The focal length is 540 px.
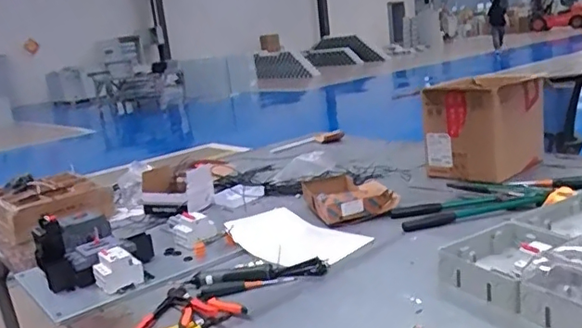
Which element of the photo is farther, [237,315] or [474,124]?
[474,124]

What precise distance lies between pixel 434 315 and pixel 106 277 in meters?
0.621

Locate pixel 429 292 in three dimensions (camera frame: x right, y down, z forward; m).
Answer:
(0.244, 0.227, 0.961)

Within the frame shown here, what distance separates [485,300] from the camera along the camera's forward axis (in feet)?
2.963

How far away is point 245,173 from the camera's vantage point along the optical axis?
1843 mm

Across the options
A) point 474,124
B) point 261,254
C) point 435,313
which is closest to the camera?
point 435,313

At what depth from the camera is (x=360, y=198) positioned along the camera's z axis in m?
1.306

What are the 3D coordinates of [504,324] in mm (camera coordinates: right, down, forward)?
(334, 252, 853)

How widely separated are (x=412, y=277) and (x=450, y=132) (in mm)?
654

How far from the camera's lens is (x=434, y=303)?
3.045 feet

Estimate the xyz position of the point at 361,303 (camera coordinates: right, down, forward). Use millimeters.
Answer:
(123, 241, 943)

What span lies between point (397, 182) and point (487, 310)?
73.8 centimetres

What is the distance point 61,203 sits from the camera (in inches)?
57.56

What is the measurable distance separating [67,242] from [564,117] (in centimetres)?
196.2

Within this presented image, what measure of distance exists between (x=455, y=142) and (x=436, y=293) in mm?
698

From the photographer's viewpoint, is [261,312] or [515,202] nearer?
[261,312]

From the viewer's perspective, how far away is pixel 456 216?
126.7cm

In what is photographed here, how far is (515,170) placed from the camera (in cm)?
155.6

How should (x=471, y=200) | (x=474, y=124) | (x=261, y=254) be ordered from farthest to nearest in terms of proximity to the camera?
(x=474, y=124)
(x=471, y=200)
(x=261, y=254)

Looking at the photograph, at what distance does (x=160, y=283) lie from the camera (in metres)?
1.081

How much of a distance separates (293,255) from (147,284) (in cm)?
31.1

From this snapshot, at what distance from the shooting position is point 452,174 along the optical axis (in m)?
1.577

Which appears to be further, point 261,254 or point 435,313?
point 261,254
